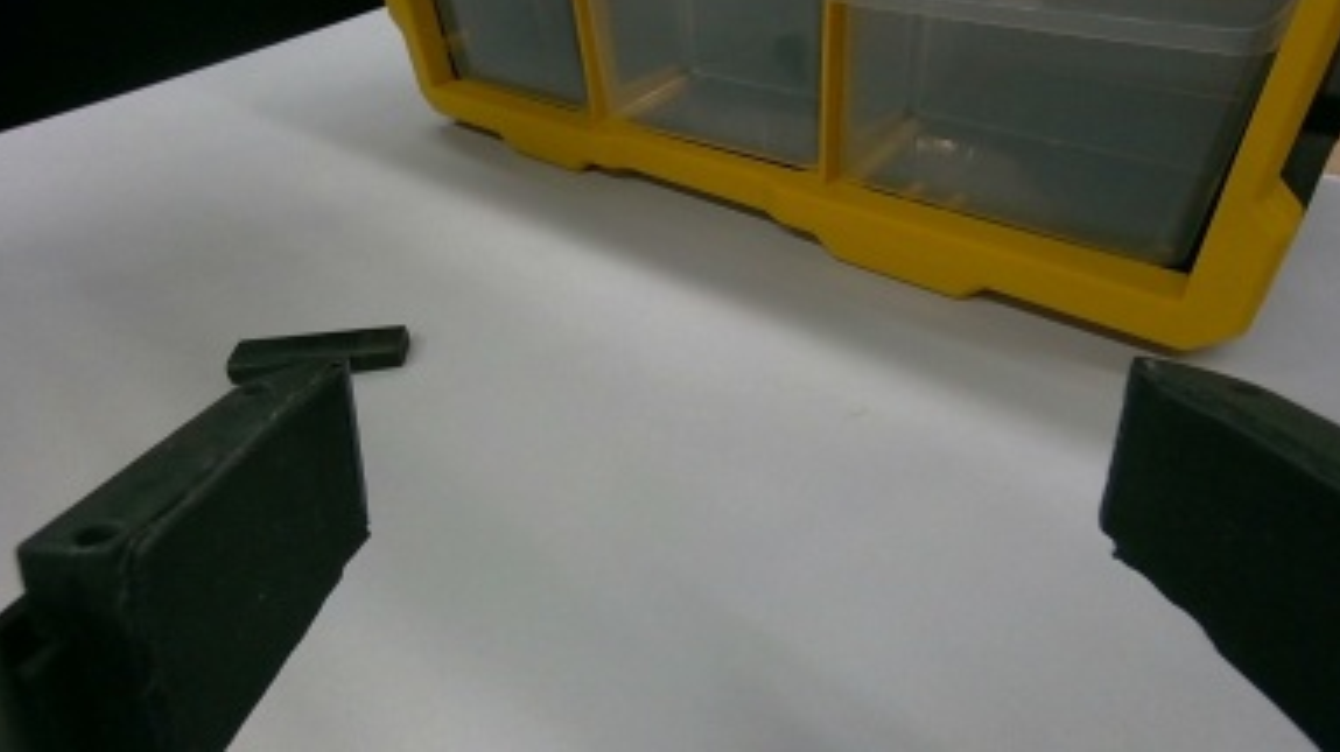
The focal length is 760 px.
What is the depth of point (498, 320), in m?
0.277
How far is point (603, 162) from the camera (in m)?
0.349
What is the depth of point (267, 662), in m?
0.073
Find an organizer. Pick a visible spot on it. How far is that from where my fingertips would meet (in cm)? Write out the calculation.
Where the fingertips would meet: pixel (723, 376), depth: about 11.2 cm
Organizer: pixel (995, 92), depth: about 22.8 cm
Forward = object depth - fingertip depth = 22.8 - 11.2 = 11.6 cm
Right of the fingertips: about 9.1 cm
Down from the fingertips: about -7.8 cm
Distance = sqrt(forward^2 + right^2 + down^2) = sqrt(11.6^2 + 9.1^2 + (-7.8)^2) = 16.7 cm
